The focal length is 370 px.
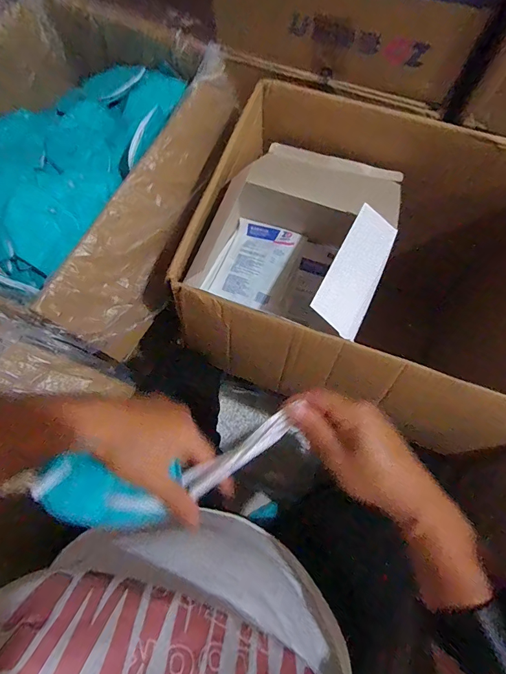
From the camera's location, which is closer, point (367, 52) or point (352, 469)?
point (352, 469)

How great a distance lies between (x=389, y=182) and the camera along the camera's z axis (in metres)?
0.688

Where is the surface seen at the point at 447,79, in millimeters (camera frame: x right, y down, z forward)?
(296, -391, 561)

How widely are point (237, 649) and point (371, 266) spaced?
18.22 inches

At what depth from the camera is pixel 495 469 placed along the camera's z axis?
544mm

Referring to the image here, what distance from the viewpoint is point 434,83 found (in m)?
0.573

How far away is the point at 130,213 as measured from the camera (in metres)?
0.590

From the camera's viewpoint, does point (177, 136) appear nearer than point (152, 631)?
No

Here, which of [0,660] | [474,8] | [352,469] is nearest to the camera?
[0,660]

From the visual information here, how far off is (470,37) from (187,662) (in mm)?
755

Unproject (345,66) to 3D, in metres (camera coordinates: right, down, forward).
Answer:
(0.152, -0.444, 0.604)

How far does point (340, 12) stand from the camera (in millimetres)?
557

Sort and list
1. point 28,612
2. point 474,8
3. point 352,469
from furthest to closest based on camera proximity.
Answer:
point 474,8 → point 352,469 → point 28,612

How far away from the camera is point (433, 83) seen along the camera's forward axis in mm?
574

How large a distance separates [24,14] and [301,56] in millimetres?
559

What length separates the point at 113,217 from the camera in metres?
0.569

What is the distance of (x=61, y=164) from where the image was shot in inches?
24.87

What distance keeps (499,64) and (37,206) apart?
0.698m

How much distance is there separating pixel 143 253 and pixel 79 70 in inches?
20.56

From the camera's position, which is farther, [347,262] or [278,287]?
[278,287]

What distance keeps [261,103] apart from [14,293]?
0.523 m

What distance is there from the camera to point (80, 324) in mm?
578

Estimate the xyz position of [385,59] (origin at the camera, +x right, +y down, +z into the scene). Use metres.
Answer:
(0.207, -0.433, 0.576)
